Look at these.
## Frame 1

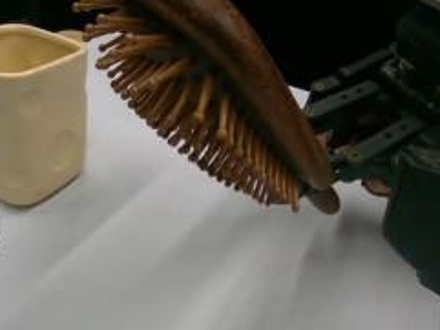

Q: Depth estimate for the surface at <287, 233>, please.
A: 12.6 inches from the camera.
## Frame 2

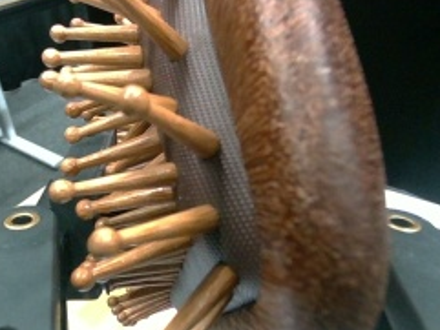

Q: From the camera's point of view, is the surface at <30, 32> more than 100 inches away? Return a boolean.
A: false
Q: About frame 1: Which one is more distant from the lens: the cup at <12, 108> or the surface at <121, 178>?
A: My answer is the surface at <121, 178>.
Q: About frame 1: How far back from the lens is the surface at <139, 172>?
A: Maybe 13.6 inches.
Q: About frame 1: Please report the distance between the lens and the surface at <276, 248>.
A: Roughly 12.0 inches.
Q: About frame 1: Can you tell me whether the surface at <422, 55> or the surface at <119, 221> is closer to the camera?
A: The surface at <422, 55> is nearer the lens.
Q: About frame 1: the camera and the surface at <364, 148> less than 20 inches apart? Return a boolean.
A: true
